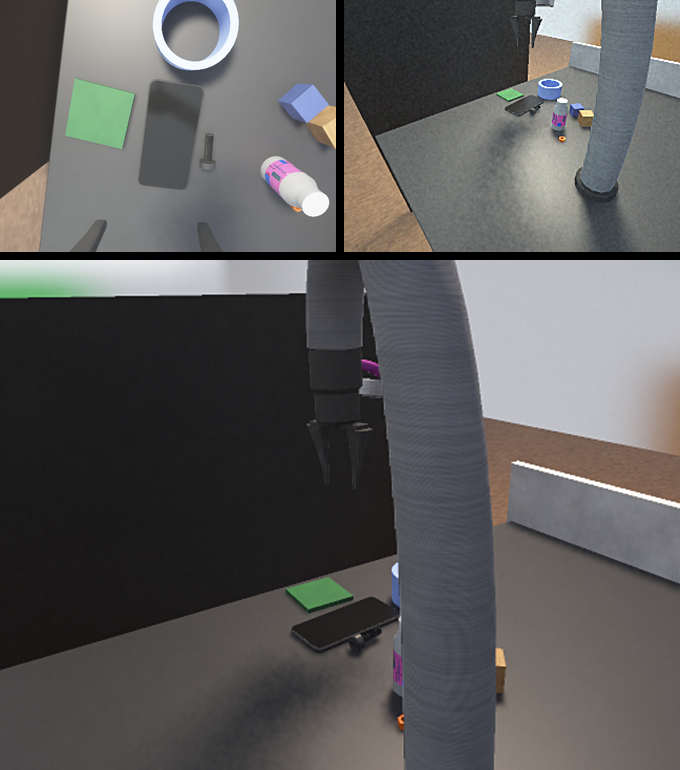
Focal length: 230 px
### Let me know the depth of the block at (303, 102). Give it in centimetres. Roughly is fine. Tell me briefly.
Roughly 28 centimetres from the viewpoint.

### Depth of the bottle at (294, 186) from the viewer? Give it in centimetres. Roughly is fine. Tell me briefly.
Roughly 27 centimetres.

### camera to the phone at (170, 134) distance pls
Give it in centimetres. Roughly is fine. Tell me briefly.
Approximately 32 centimetres.

### Straight-line distance, the cube at (324, 126) to the tile at (99, 113)? Give it in centimetres. Roughly is fine. Tell me briefly.
29 centimetres

### distance camera the tile at (99, 113)
Give it in centimetres. Roughly is fine. Tell me briefly.
31 centimetres, roughly.

### Where along the depth axis is the bolt at (207, 154), counting from the camera? Give it in centimetres. Roughly is fine. Tell me briefly.
Estimated at 32 centimetres.

